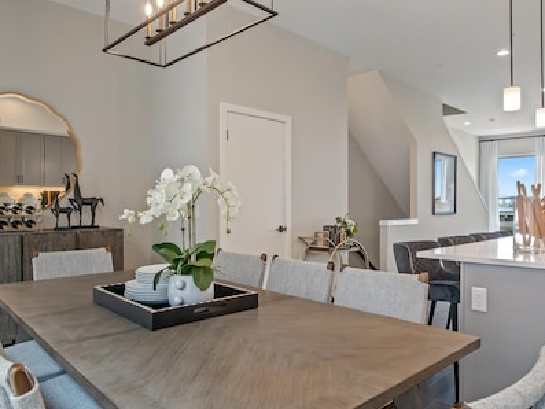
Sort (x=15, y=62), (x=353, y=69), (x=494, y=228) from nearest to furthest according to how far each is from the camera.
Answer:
(x=15, y=62)
(x=353, y=69)
(x=494, y=228)

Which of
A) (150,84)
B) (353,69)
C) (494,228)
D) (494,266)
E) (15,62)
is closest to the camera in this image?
(494,266)

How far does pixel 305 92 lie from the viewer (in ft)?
15.3

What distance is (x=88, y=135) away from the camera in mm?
4113

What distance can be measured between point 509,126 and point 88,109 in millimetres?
8896

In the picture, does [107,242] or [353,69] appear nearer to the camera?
[107,242]

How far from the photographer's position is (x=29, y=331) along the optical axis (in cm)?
159

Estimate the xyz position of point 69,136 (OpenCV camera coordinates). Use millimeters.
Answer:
(-1758, -593, 4001)

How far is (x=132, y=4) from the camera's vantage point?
3.95 meters

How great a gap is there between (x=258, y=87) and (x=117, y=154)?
148cm

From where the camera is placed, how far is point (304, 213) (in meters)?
4.60

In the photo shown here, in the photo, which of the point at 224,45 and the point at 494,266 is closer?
the point at 494,266

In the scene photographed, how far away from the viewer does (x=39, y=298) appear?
2.02 meters

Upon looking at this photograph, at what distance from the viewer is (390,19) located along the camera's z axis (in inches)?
162

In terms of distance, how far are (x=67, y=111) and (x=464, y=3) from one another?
11.8 ft

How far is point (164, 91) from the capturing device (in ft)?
14.2

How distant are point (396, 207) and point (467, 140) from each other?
183 inches

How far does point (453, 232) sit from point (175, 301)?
632 cm

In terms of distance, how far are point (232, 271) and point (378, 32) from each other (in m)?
3.13

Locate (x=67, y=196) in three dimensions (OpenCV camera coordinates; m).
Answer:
(-1.76, -0.07, 3.98)

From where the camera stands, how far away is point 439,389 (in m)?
2.71

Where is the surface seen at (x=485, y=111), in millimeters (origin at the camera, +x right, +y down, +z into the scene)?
(4050, -1763, 7981)

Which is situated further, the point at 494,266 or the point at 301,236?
the point at 301,236
